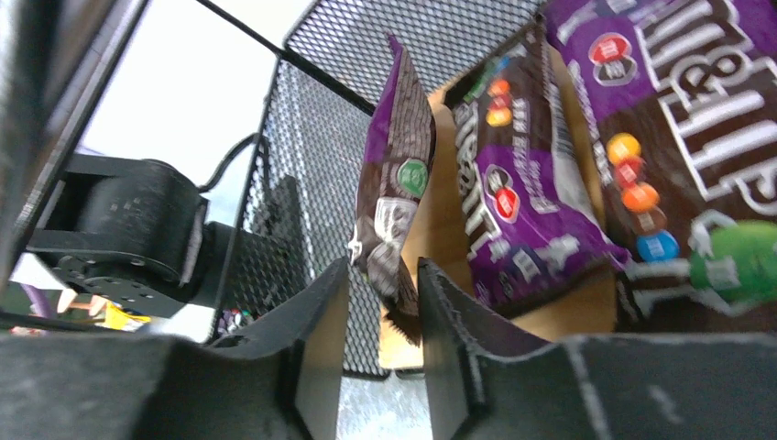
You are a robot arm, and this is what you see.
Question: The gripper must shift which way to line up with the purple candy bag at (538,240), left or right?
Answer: Should be right.

